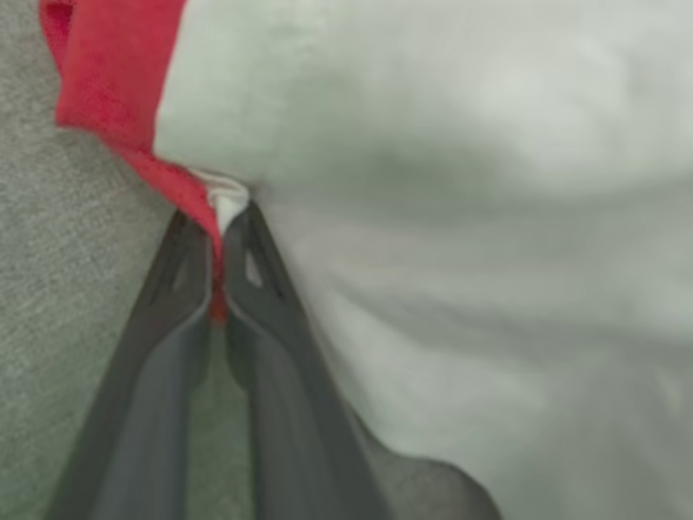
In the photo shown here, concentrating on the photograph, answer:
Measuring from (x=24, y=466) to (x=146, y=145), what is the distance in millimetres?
55

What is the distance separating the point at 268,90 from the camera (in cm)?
7.5

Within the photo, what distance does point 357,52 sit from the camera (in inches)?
2.86

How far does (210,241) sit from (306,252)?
16 mm

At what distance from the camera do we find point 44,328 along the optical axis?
0.087 metres

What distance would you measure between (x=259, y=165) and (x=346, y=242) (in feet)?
0.065

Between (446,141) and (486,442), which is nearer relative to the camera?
(446,141)

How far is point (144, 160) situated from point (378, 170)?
3.5 cm

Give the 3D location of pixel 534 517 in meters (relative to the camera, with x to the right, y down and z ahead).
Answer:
(0.029, 0.041, 0.109)

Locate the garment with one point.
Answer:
(559,124)

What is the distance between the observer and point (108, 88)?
0.076 m

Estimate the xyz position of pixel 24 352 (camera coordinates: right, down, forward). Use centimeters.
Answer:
(-5.1, 1.6, 8.6)

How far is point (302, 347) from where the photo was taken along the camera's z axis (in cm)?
7.5

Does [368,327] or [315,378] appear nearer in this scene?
[315,378]

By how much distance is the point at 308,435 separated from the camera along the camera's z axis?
66mm

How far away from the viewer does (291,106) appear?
0.077 metres

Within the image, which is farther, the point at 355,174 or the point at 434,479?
the point at 434,479

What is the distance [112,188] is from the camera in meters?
0.091
